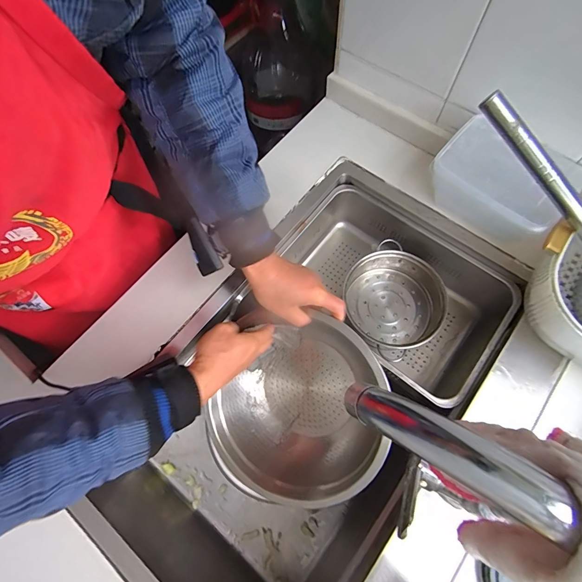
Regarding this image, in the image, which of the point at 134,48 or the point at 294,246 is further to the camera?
the point at 294,246

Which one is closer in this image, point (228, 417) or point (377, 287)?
point (228, 417)

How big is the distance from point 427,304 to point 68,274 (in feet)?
1.866

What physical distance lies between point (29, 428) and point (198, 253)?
0.748ft

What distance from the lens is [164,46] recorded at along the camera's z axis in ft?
0.908

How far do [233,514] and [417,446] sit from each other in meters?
0.557

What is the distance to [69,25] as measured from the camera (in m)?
0.186

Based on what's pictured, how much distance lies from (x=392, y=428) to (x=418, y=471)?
22.9cm

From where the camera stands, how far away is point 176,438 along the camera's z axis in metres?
0.636

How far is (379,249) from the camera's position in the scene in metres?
0.603

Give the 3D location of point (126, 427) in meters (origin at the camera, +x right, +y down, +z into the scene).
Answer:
(-0.150, 0.125, 0.307)

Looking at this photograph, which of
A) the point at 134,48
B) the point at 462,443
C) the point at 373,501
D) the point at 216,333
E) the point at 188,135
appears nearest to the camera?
the point at 462,443

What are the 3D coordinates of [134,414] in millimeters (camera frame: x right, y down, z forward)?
(-146, 115, 314)

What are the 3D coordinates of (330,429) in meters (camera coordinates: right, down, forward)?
(0.065, 0.228, 0.553)

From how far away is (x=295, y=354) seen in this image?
1.893 feet

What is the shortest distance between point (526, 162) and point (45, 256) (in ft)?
1.751

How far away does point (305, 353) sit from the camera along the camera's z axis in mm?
571

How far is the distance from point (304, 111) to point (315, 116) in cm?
46.2

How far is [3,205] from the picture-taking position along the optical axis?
17.7 cm

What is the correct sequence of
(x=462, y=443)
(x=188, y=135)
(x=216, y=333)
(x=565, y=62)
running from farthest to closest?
(x=565, y=62), (x=216, y=333), (x=188, y=135), (x=462, y=443)

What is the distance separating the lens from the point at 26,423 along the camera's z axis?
0.269m

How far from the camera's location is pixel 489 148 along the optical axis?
47.3 centimetres

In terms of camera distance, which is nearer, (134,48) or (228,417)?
(134,48)
